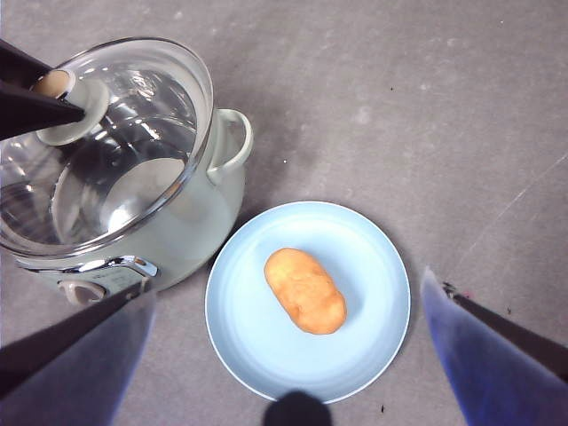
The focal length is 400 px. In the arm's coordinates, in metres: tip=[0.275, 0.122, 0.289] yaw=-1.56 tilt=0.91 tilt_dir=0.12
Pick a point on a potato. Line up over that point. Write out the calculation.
Potato: at (304, 288)
Where the gripper would land: (327, 390)
Offset right in the image ≈ -0.015 m
Offset up in the image ≈ 0.076 m
Image right, in the arm's axes = (cos(yaw), sin(yaw)) = (cos(-1.56), sin(-1.56)) = (0.011, -1.000)
Image up, in the arm's axes = (-sin(yaw), cos(yaw)) = (1.000, 0.011)
Move = offset right × image right + offset up × image up = -0.015 × (0.011, -1.000) + 0.076 × (1.000, 0.011) = (0.076, 0.016) m
New position = tip + move = (0.275, 0.122) + (0.076, 0.016) = (0.351, 0.138) m
Distance to move = √(0.076² + 0.016²) = 0.078 m
Lined up to begin with (within 0.02 m)? 0.078 ≥ 0.02, so no
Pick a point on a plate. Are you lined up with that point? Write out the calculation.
Plate: at (275, 358)
Where the gripper would land: (327, 390)
Offset right in the image ≈ -0.050 m
Offset up in the image ≈ 0.029 m
Image right, in the arm's axes = (cos(yaw), sin(yaw)) = (cos(-1.56), sin(-1.56)) = (0.011, -1.000)
Image up, in the arm's axes = (-sin(yaw), cos(yaw)) = (1.000, 0.011)
Move = offset right × image right + offset up × image up = -0.050 × (0.011, -1.000) + 0.029 × (1.000, 0.011) = (0.028, 0.050) m
New position = tip + move = (0.275, 0.122) + (0.028, 0.050) = (0.303, 0.172) m
Distance to move = √(0.028² + 0.050²) = 0.057 m
Lined up (within 0.02 m)? 0.057 ≥ 0.02, so no
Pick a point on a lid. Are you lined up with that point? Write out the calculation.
Lid: at (83, 181)
Where the gripper would land: (327, 390)
Offset right in the image ≈ -0.274 m
Offset up in the image ≈ 0.223 m
Image right, in the arm's axes = (cos(yaw), sin(yaw)) = (cos(-1.56), sin(-1.56)) = (0.011, -1.000)
Image up, in the arm's axes = (-sin(yaw), cos(yaw)) = (1.000, 0.011)
Move = offset right × image right + offset up × image up = -0.274 × (0.011, -1.000) + 0.223 × (1.000, 0.011) = (0.220, 0.276) m
New position = tip + move = (0.275, 0.122) + (0.220, 0.276) = (0.495, 0.398) m
Distance to move = √(0.220² + 0.276²) = 0.353 m
Lined up (within 0.02 m)? 0.353 ≥ 0.02, so no
